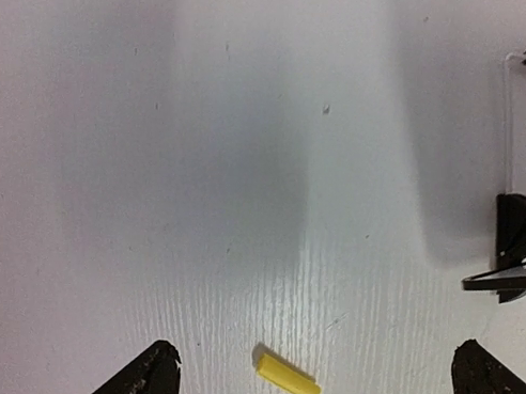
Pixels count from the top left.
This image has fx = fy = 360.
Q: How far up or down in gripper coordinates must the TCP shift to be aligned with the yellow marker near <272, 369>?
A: It's 8.7 centimeters down in the gripper's frame.
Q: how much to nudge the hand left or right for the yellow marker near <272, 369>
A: Probably 2.6 centimeters left.
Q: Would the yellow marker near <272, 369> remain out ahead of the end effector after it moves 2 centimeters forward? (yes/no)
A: Yes
